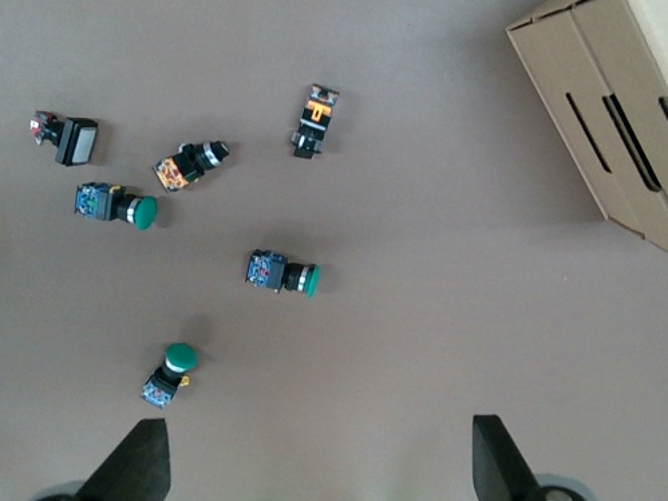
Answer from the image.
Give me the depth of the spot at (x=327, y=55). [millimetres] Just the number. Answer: 537
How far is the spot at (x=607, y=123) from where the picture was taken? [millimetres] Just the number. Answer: 417
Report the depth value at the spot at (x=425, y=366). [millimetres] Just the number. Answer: 641
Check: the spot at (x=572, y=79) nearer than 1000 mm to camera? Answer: yes
